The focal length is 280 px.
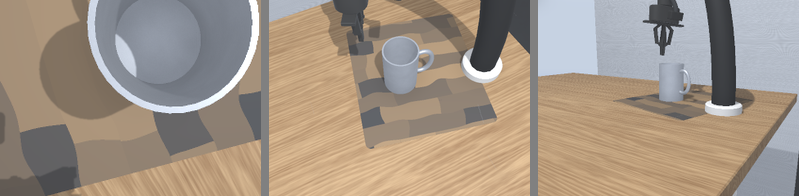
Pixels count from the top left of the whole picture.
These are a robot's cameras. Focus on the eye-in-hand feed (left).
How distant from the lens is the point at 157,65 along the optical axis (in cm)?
22.4

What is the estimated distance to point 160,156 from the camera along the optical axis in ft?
0.784

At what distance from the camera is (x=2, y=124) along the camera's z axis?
0.239 meters

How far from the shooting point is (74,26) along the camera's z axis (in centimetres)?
22.5

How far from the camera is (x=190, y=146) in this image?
0.237m

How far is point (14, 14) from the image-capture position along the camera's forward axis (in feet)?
0.741

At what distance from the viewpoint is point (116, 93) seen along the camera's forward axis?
23.2cm

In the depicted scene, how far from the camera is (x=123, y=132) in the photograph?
237 millimetres
